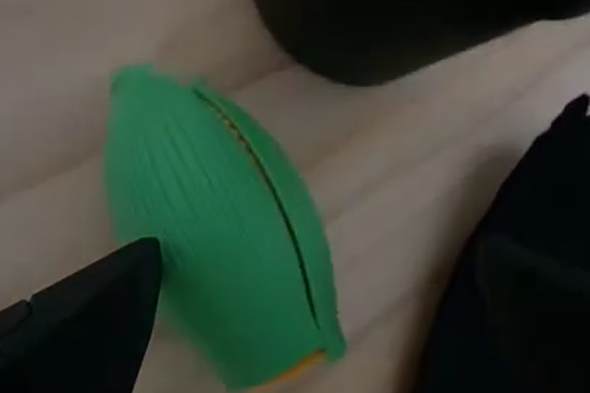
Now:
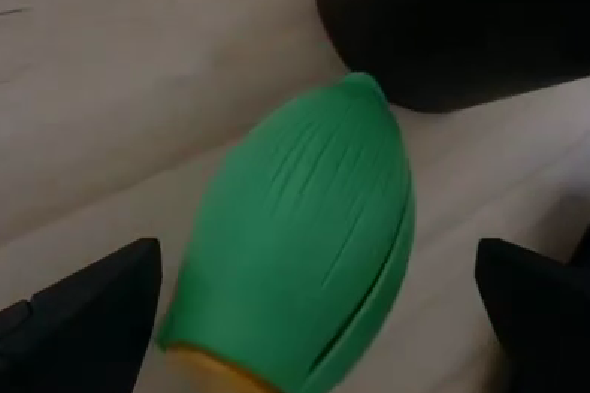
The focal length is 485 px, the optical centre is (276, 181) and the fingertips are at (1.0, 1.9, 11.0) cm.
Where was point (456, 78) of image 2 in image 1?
[373, 53]
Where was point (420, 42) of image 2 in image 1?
[334, 24]
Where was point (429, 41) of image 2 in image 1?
[340, 23]
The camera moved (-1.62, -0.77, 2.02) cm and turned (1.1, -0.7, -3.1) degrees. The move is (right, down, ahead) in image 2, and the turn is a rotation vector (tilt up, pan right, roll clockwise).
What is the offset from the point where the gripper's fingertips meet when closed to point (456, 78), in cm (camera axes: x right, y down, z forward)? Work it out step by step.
Match in image 1: (373, 53)
Lens distortion: small
Corrected for the turn = (373, 53) rotated by (-1.1, 0.7, 3.1) degrees = (385, 68)
Parallax in x = 385 − 456 = -71 px
Pixels from centre = 385 − 276 = 109 px
Depth = (focal length × move right − pixels from centre × move ahead) ÷ parallax = (485 × (-1.62) − 109 × 2.02) ÷ (-71) = (-785.7 − 220.18) ÷ (-71) = -1005.88 ÷ (-71) = 14.2 cm
Right of the camera = (x − centre x) × depth ÷ focal length = (456 − 276) × 14.2 ÷ 485 = 5.3 cm
Down from the camera = (y − centre y) × depth ÷ focal length = (78 − 181) × 14.2 ÷ 485 = -3.0 cm
Offset = (right, down, depth) − fingertips = (5.3, -3.0, 14.2) − (1.0, 1.9, 11.0) = (4.3, -4.9, 3.2) cm
Would the fingertips close on that exact spot? no
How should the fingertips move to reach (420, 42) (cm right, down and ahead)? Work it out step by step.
Match in image 1: (334, 24)
Lens distortion: small
Corrected for the turn = (334, 24) rotated by (-1.1, 0.7, 3.1) degrees = (348, 37)
Parallax in x = 348 − 420 = -72 px
Pixels from centre = 348 − 276 = 72 px
Depth = (focal length × move right − pixels from centre × move ahead) ÷ parallax = (485 × (-1.62) − 72 × 2.02) ÷ (-72) = (-785.7 − 145.44) ÷ (-72) = -931.14 ÷ (-72) = 12.9 cm
Right of the camera = (x − centre x) × depth ÷ focal length = (420 − 276) × 12.9 ÷ 485 = 3.8 cm
Down from the camera = (y − centre y) × depth ÷ focal length = (42 − 181) × 12.9 ÷ 485 = -3.7 cm
Offset = (right, down, depth) − fingertips = (3.8, -3.7, 12.9) − (1.0, 1.9, 11.0) = (2.8, -5.6, 1.9) cm
Would the fingertips close on that exact spot? no
